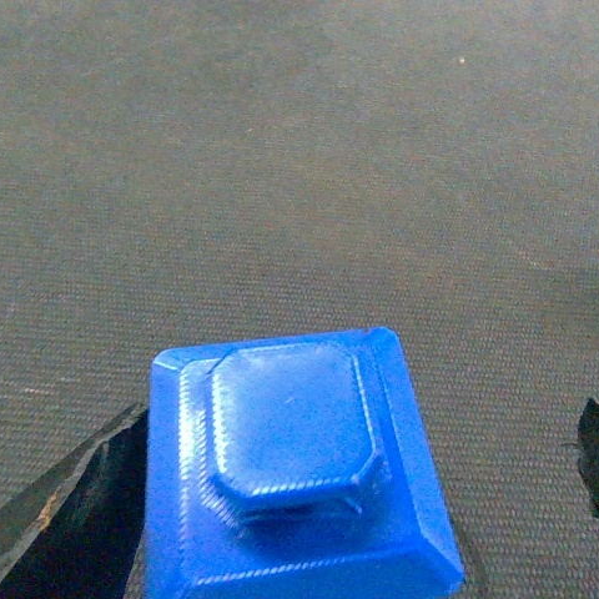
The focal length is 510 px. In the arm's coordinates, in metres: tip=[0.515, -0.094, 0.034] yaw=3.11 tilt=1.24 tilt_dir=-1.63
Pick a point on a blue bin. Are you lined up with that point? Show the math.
Blue bin: pixel (293, 483)
Spot straight below the gripper: (369, 426)
Error right in the picture ≈ -0.014 m
Error up in the picture ≈ -0.024 m
Picture right, in the arm's axes = (cos(yaw), sin(yaw)) = (cos(3.11), sin(3.11)) = (-1.000, 0.032)
Picture up, in the arm's axes = (-sin(yaw), cos(yaw)) = (-0.032, -1.000)
Move = error right · picture right + error up · picture up = -0.014 · (-1.000, 0.032) + (-0.024) · (-0.032, -1.000) = (0.015, 0.024) m
Target = tip + move = (0.515, -0.094) + (0.015, 0.024) = (0.530, -0.070) m
Length of the move = √(0.015² + 0.024²) = 0.028 m
Lined up (within 0.02 m)? 0.028 ≥ 0.02, so no
